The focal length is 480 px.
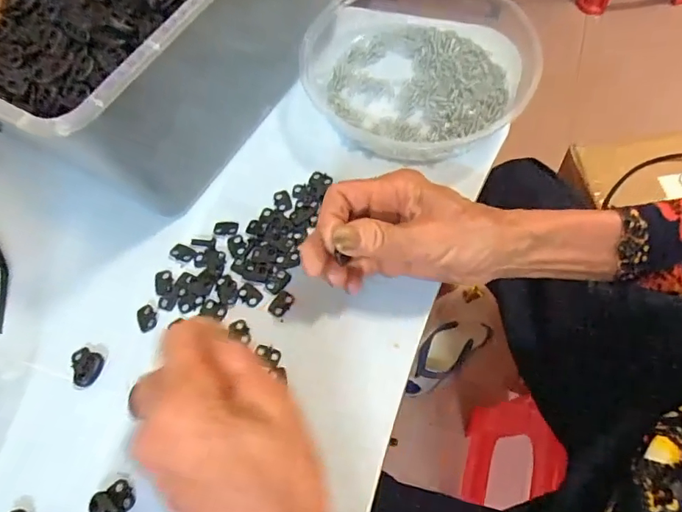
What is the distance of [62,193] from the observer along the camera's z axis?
38.6cm

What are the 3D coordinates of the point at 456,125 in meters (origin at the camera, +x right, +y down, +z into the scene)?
(0.092, -0.104, 0.375)

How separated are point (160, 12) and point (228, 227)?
0.157m

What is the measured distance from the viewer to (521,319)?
18.61 inches

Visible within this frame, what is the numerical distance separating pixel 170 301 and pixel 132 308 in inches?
1.09

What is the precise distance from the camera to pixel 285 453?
0.661 ft

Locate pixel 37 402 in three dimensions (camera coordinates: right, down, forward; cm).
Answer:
(-19.3, 9.3, 32.5)

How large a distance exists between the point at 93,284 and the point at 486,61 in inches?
14.33

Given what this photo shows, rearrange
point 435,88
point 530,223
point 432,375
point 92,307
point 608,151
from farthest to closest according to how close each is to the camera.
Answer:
point 432,375 → point 608,151 → point 435,88 → point 92,307 → point 530,223

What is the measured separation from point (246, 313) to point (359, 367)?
87mm

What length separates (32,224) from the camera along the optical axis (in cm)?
38.5

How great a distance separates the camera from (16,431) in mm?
318

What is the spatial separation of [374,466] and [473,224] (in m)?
0.155

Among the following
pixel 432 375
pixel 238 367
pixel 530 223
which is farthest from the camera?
pixel 432 375

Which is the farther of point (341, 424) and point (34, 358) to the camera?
point (34, 358)

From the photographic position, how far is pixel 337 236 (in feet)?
0.910

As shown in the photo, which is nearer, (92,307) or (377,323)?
(377,323)

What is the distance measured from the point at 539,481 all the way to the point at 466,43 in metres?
0.499

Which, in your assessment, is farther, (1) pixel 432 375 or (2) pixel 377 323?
(1) pixel 432 375

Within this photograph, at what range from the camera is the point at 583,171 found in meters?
0.641

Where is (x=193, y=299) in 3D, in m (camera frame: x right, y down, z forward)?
(-0.103, 0.030, 0.347)

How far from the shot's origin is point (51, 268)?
1.213 ft

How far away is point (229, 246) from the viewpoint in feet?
1.187
